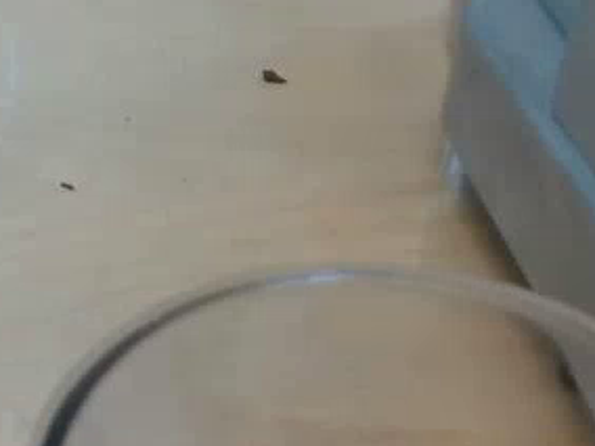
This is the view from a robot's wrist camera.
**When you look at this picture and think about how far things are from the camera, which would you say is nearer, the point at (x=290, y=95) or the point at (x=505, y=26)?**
The point at (x=505, y=26)

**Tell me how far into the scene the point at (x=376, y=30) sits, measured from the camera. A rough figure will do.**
Around 41 centimetres

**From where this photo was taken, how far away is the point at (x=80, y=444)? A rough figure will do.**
Around 10 centimetres

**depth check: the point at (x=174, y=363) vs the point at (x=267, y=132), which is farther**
The point at (x=267, y=132)

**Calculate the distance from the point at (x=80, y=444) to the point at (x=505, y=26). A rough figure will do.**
Around 21 centimetres

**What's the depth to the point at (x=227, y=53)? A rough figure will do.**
Around 39 centimetres

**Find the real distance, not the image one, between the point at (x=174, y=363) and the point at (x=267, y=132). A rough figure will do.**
Around 25 centimetres

